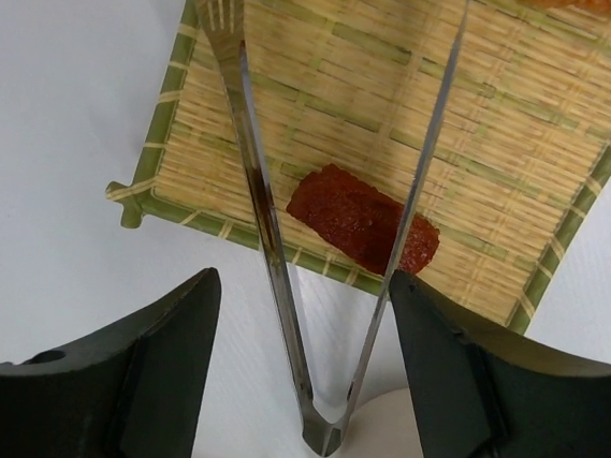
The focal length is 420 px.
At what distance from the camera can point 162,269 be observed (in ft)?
0.78

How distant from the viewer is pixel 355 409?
0.823 feet

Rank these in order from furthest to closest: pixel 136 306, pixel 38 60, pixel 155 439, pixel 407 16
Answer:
pixel 136 306
pixel 38 60
pixel 407 16
pixel 155 439

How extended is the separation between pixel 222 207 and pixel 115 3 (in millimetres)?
107

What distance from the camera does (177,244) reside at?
0.23 m

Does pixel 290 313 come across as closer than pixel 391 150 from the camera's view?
No

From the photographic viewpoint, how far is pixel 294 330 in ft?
0.78

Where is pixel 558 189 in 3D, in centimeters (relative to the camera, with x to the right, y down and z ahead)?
(12.2, -1.9, 19.8)

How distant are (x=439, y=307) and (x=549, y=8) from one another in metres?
0.14

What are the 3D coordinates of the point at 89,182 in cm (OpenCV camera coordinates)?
(-11.5, -2.5, 22.4)

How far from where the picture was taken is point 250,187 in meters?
0.20

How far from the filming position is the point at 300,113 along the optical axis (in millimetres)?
200

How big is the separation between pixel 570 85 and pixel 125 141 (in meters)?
0.21

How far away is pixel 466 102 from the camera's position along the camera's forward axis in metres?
0.19

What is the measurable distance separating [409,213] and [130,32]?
0.516ft

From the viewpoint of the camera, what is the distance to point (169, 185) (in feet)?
0.67

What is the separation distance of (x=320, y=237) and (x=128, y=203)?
0.09m

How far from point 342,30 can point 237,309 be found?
15.6cm

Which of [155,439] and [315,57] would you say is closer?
[155,439]

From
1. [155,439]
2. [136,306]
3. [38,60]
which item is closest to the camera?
[155,439]

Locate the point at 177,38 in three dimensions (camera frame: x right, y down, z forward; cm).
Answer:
(-5.8, -8.7, 19.0)

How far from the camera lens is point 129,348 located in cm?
8.0
